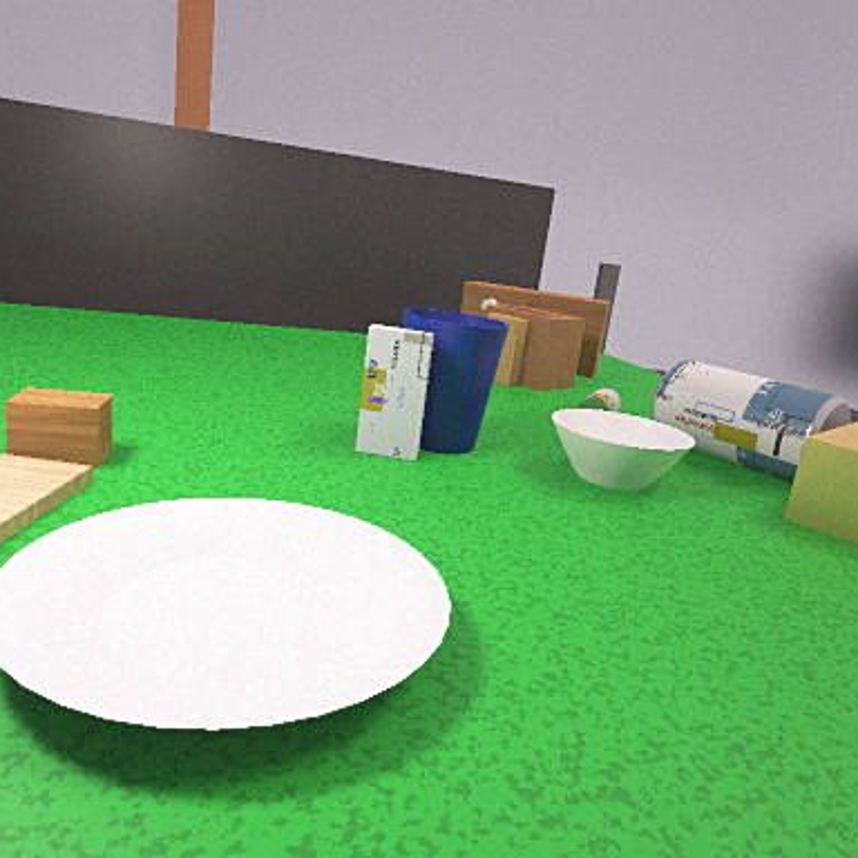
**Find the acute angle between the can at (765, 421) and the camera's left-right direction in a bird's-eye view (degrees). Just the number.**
50

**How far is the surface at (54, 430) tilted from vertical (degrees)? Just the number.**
0

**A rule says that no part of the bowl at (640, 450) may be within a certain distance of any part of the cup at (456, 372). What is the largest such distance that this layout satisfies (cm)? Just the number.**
4.3

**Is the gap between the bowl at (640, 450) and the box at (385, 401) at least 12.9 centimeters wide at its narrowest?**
Nope

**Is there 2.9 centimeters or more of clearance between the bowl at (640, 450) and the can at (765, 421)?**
Yep

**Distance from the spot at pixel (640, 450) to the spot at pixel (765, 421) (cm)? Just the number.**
13.4

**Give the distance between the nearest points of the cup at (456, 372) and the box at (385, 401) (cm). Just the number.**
0.6

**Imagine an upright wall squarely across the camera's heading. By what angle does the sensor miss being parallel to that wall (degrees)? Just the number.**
15

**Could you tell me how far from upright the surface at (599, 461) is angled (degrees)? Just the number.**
33

